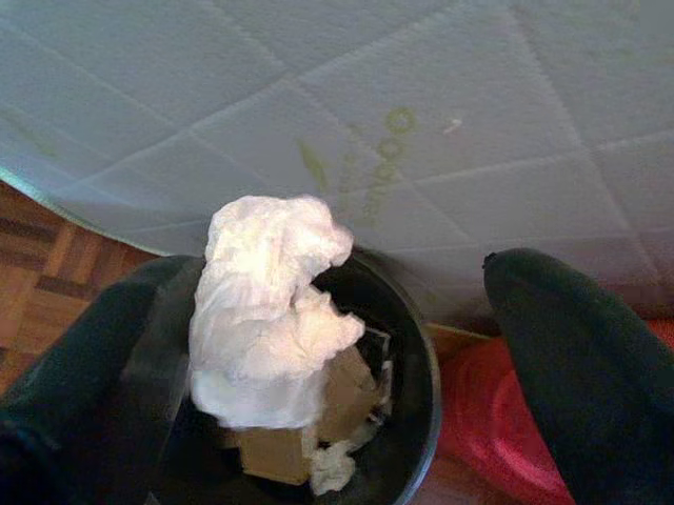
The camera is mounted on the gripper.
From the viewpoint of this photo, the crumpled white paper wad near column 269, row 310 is 0.098 metres away.
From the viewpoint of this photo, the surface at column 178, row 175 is 0.353 metres away.
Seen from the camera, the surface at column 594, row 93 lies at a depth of 0.161 metres.
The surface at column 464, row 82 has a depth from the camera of 0.171 metres.
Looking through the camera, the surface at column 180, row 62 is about 0.199 metres away.
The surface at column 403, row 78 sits 0.176 metres from the camera.
